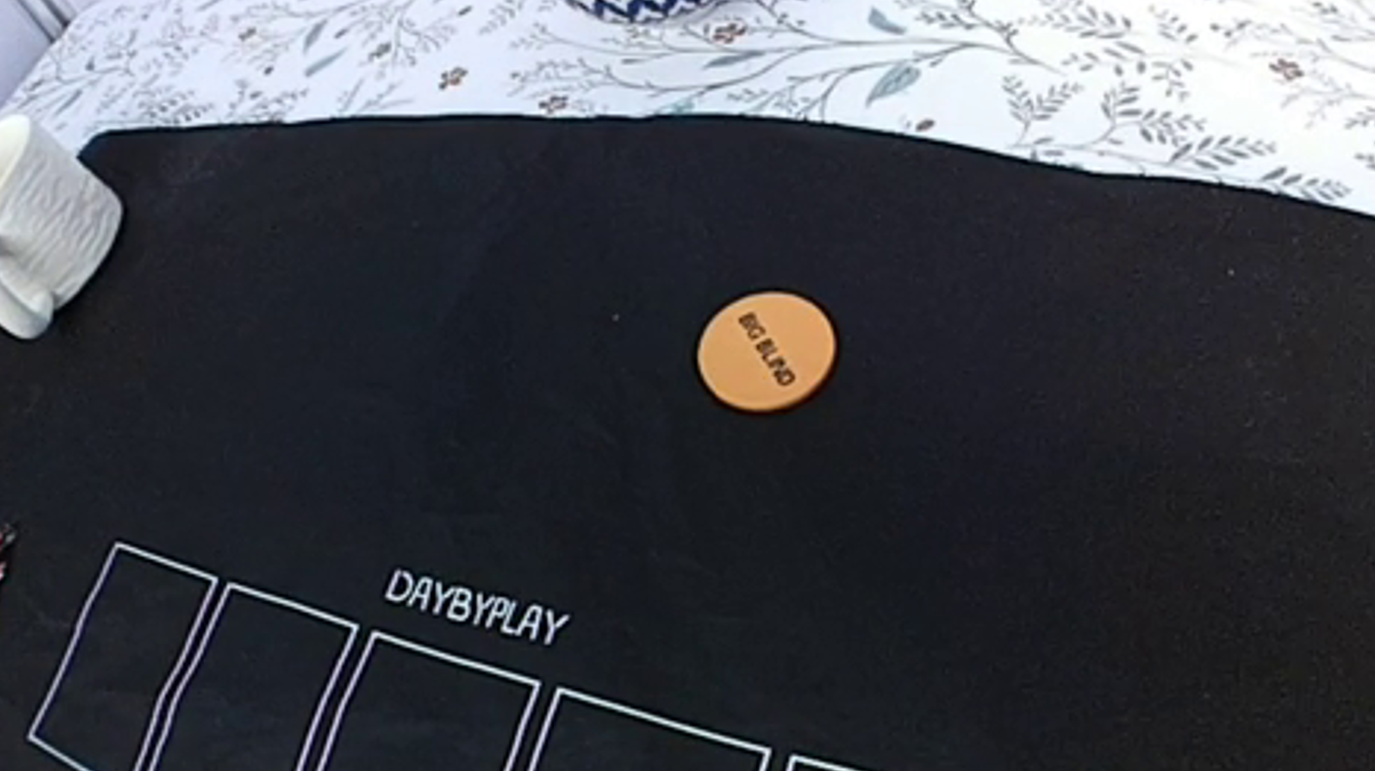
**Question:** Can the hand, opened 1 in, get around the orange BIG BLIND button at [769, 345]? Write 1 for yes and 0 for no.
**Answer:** 0

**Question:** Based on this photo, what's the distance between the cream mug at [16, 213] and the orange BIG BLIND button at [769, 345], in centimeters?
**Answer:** 40.2

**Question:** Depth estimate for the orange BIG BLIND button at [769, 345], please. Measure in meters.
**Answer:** 0.349

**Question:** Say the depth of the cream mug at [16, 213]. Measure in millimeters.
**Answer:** 434

